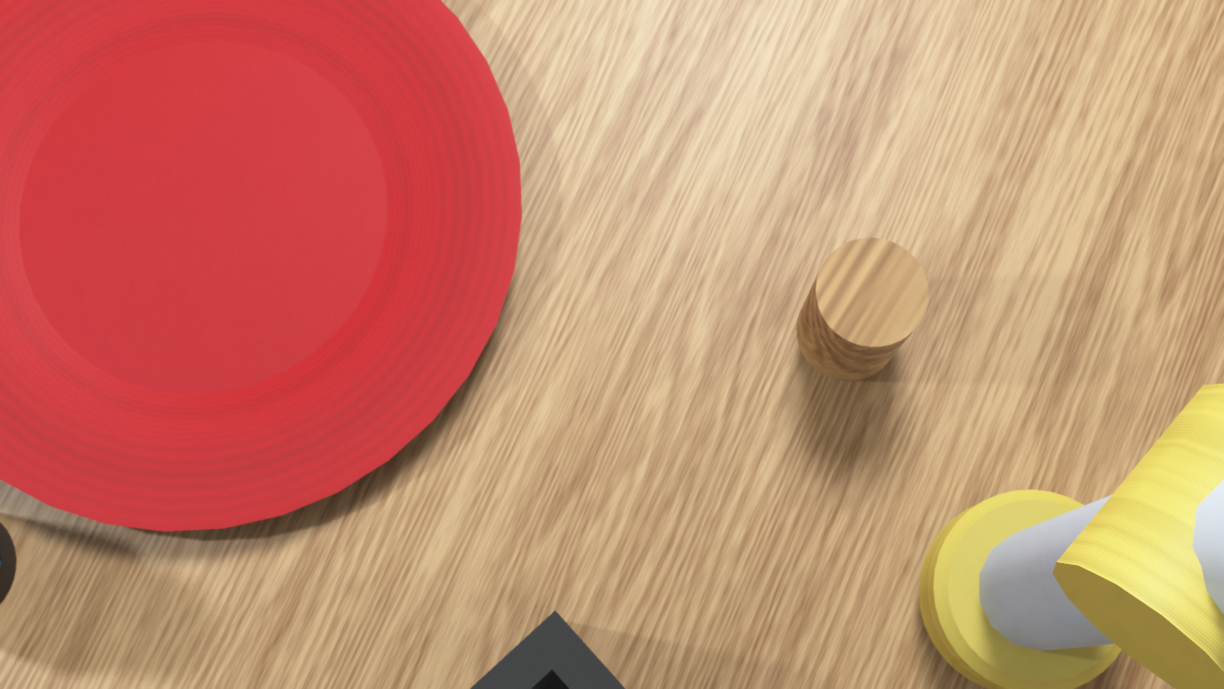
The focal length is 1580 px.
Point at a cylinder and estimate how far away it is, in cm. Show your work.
Pixel: (861, 309)
Endpoints: (812, 285), (910, 334)
Size in the image = √((910 − 812)² + (334 − 285)²) = 110 px
Actual size ≈ 3.6 cm
Depth = focal length × actual size / size in the image = 1580 × 3.6 / 110 = 51.7 cm
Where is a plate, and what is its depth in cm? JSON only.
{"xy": [239, 247], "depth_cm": 58.9}
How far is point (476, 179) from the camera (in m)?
0.58
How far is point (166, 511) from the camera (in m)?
0.56
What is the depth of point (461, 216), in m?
0.58
